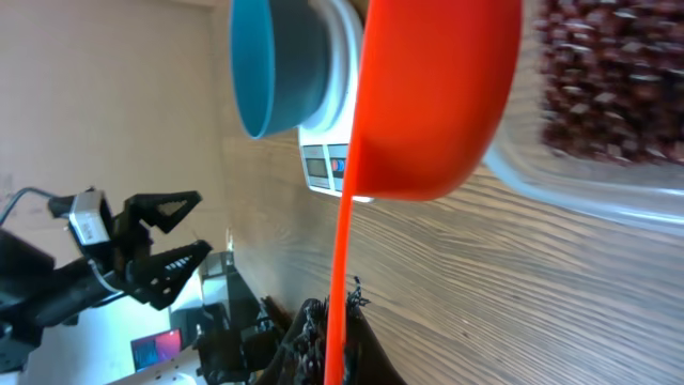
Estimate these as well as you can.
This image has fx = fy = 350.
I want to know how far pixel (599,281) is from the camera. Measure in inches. 7.2
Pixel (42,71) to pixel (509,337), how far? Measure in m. 1.109
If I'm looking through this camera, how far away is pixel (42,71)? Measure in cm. 84.0
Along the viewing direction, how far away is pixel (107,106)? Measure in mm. 919
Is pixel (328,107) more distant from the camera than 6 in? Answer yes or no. yes
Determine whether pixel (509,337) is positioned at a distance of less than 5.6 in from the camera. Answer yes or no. no
